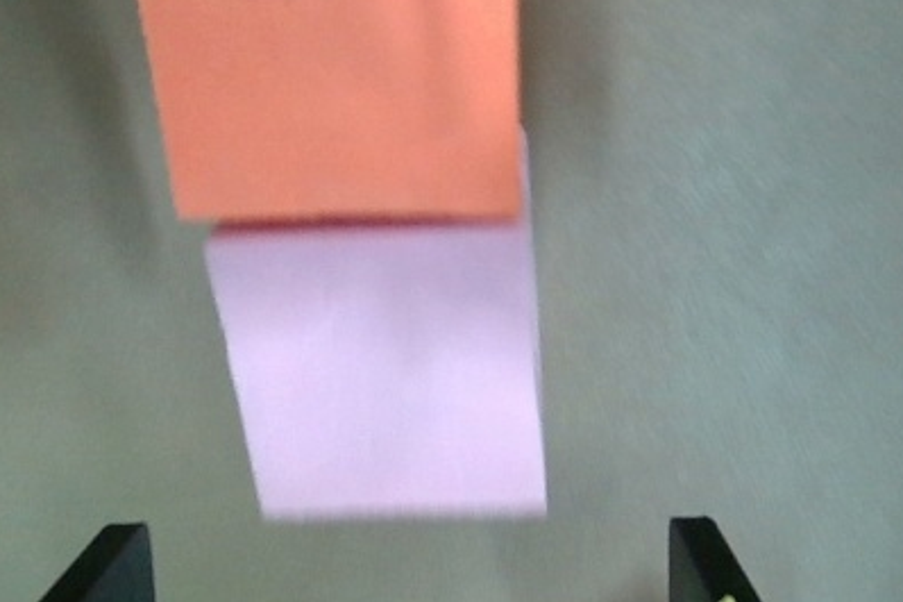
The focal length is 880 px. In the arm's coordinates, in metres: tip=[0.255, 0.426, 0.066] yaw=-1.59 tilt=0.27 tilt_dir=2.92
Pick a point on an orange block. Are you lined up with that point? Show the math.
Orange block: pixel (325, 1)
Spot straight below the gripper: (420, 475)
Offset right in the picture ≈ -0.013 m
Offset up in the picture ≈ 0.095 m
Picture right, in the arm's axes = (cos(yaw), sin(yaw)) = (cos(-1.59), sin(-1.59)) = (-0.019, -1.000)
Picture up, in the arm's axes = (-sin(yaw), cos(yaw)) = (1.000, -0.019)
Move = offset right × picture right + offset up × picture up = -0.013 × (-0.019, -1.000) + 0.095 × (1.000, -0.019) = (0.095, 0.011) m
New position = tip + move = (0.255, 0.426) + (0.095, 0.011) = (0.350, 0.437) m
Distance to move = √(0.095² + 0.011²) = 0.096 m
Lined up (within 0.02 m)? 0.096 ≥ 0.02, so no
